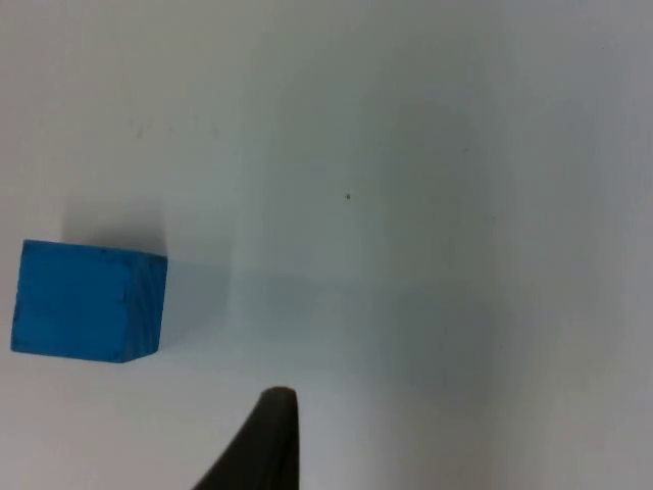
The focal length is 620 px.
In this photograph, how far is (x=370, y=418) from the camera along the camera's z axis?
0.31m

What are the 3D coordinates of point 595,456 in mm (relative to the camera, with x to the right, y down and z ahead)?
(130, 93, 302)

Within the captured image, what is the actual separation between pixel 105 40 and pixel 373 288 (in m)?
0.19

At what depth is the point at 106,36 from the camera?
327 millimetres

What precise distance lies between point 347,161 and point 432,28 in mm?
81

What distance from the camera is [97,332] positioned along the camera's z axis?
267 mm

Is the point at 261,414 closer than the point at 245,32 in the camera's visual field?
Yes

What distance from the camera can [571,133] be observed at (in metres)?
0.31

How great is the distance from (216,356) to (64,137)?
5.44 inches

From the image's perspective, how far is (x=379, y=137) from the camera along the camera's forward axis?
316 millimetres

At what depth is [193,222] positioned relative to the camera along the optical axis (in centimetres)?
31.7

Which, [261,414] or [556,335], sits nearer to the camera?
[261,414]

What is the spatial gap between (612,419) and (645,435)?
17mm

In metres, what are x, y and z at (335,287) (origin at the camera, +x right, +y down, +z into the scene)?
(0.005, 0.012, 0.312)

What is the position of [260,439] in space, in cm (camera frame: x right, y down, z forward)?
(-1.0, 2.7, 9.4)

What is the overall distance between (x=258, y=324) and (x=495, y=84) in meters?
0.17

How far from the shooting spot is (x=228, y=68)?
1.058 ft

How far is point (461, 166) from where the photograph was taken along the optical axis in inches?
12.34

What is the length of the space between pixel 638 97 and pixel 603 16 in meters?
0.04

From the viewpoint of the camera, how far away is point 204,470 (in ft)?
1.01

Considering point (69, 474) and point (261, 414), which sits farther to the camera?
point (69, 474)
